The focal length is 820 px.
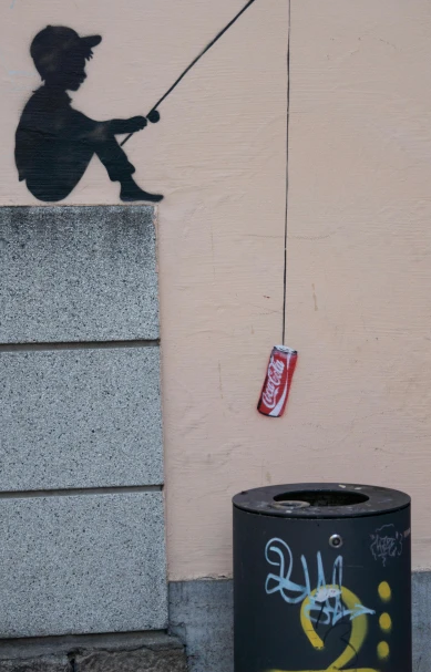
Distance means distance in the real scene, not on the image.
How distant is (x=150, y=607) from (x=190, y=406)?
791 mm

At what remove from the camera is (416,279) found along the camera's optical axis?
3.22 m

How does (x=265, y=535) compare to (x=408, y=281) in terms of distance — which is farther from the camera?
(x=408, y=281)

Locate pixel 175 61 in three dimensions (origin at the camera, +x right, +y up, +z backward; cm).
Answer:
(-15, 105, -314)

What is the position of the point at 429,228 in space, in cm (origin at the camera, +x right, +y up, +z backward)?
(84, 42, -322)

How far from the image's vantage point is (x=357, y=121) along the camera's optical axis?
125 inches

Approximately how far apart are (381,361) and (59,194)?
1.41m

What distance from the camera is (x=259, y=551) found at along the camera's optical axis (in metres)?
2.51

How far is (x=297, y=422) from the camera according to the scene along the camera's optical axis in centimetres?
320

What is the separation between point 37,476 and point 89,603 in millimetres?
531

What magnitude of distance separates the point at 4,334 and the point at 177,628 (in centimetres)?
133

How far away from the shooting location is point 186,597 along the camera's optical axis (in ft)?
10.5

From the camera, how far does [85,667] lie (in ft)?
10.0

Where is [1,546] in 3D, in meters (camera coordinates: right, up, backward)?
(-0.82, -0.80, -3.11)

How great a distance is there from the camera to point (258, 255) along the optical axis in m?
3.17

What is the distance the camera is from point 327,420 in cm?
322

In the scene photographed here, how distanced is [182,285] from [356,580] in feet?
4.27

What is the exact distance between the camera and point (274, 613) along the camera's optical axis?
247 centimetres

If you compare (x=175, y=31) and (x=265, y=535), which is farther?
(x=175, y=31)

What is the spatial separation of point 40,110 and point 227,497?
1.66 m
